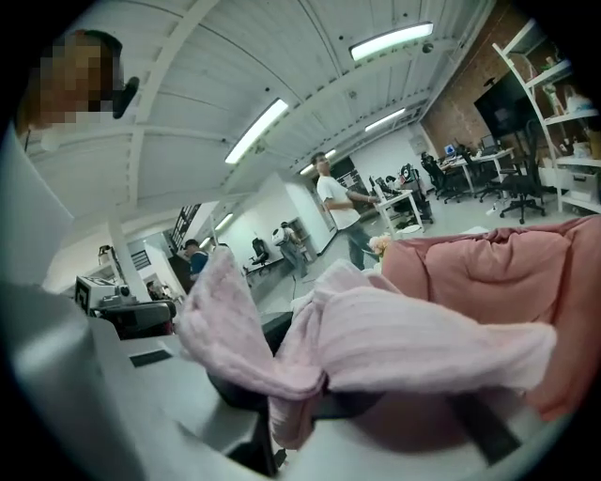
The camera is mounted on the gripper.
<question>what depth is pixel (x=248, y=203) at
Give it in feet.</question>
<answer>around 15.9 ft</answer>
<question>Distance between pixel (x=254, y=234) and pixel (x=287, y=189) please
Give it in feet.</question>
<answer>around 6.9 ft</answer>
<question>At what distance from the camera does pixel (x=305, y=235) appear? Give it in feet.</question>
<answer>around 13.8 ft</answer>
<question>Could you check if pixel (x=254, y=234) is closer to the camera than 34 ft? Write 1 for yes and 0 for no.</question>
<answer>1</answer>
<question>How far off is pixel (x=223, y=133) from whoever took this picture? Give it in feet.</question>
<answer>around 5.9 ft</answer>
